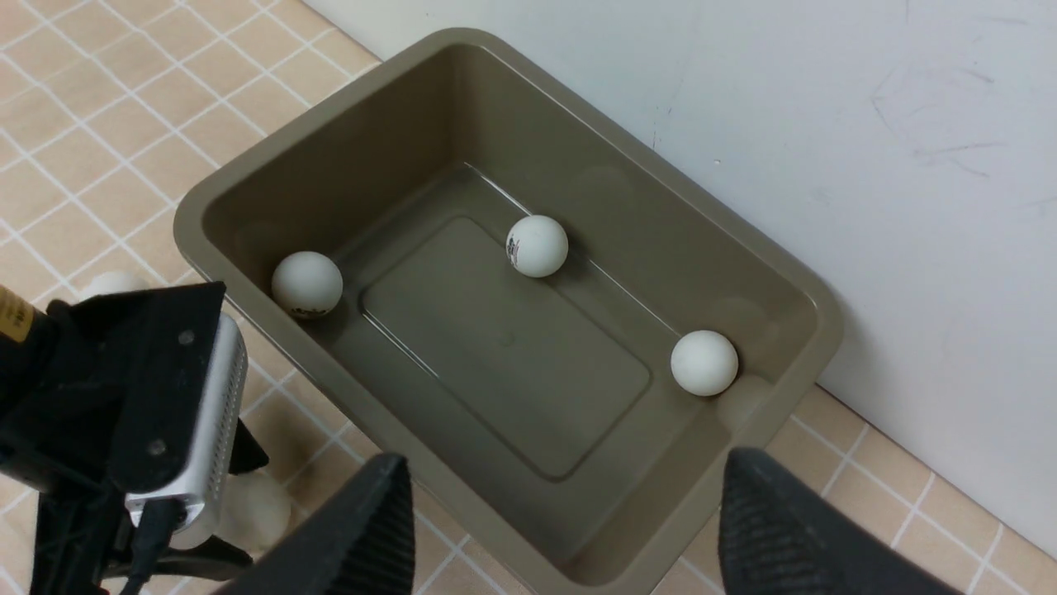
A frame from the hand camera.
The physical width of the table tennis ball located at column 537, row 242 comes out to 39 millimetres.
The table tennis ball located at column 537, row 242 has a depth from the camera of 469 millimetres.
